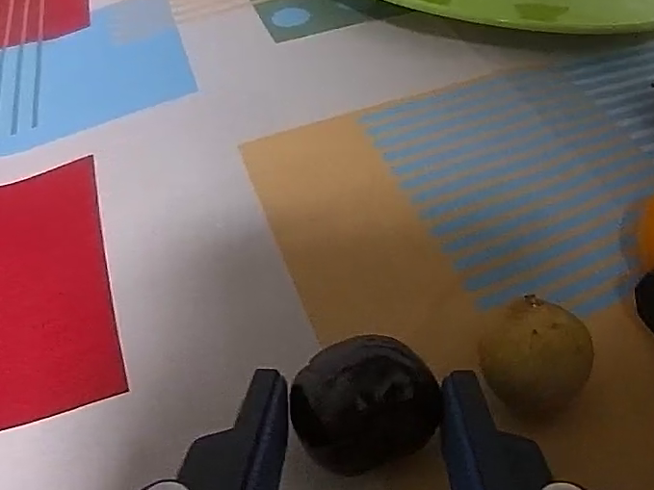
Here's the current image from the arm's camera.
1. Looking at the picture, what's the actual width of the dark fruit?
a: 11.8 centimeters b: 1.5 centimeters c: 5.9 centimeters d: 3.0 centimeters
d
2. Give the 3D distance separating the tabletop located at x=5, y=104 and the dark fruit located at x=366, y=417.
a: 20.6 centimeters b: 40.8 centimeters c: 29.0 centimeters
a
3. How far into the scene is the dark fruit, counting from the camera?
a: 10.9 centimeters b: 5.3 centimeters
a
